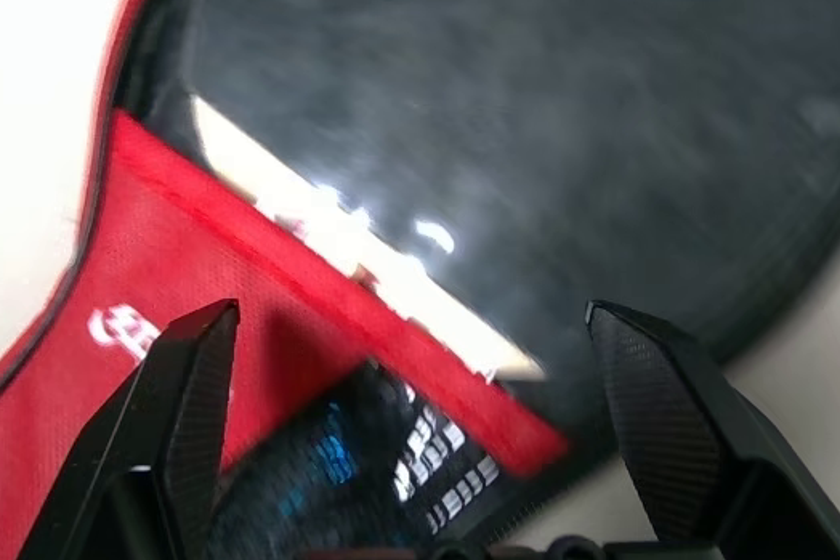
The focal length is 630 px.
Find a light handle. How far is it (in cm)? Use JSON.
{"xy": [302, 198], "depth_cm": 16.4}
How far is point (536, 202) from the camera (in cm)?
14.9
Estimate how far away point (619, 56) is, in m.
0.147
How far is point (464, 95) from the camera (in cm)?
15.5
